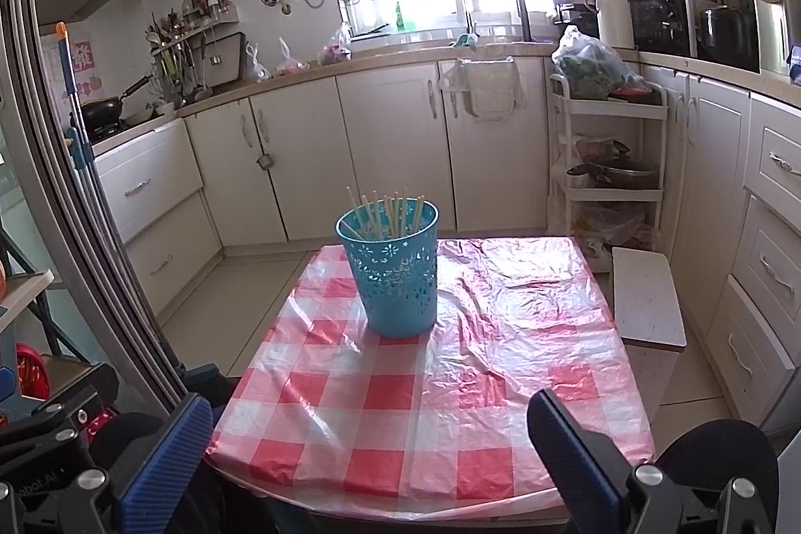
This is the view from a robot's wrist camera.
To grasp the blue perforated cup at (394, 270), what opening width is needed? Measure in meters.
Approximately 0.111 m.
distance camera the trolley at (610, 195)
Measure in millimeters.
Approximately 1027 mm.
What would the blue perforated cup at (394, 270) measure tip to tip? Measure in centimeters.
Approximately 19.8 cm.
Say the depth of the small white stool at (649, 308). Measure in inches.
Approximately 27.2 in.
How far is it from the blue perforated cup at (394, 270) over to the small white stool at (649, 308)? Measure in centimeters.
Approximately 62.8 cm.
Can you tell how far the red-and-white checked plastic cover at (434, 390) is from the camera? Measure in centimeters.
Approximately 44.3 cm.
